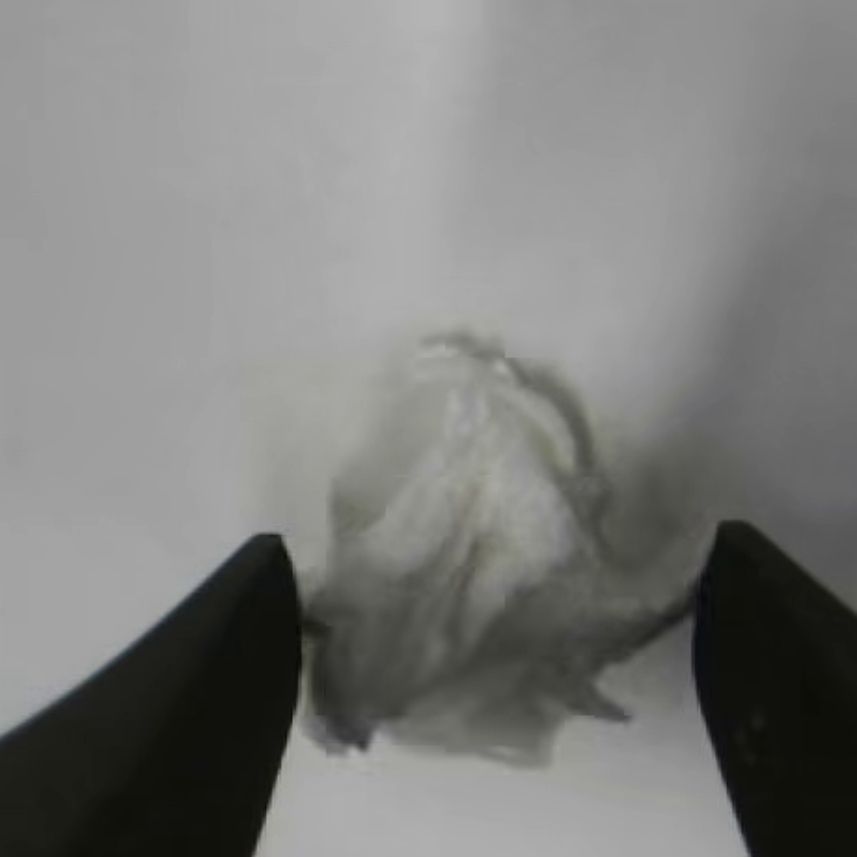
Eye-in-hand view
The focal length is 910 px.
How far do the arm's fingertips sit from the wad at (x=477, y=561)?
6 mm from the fingertips.
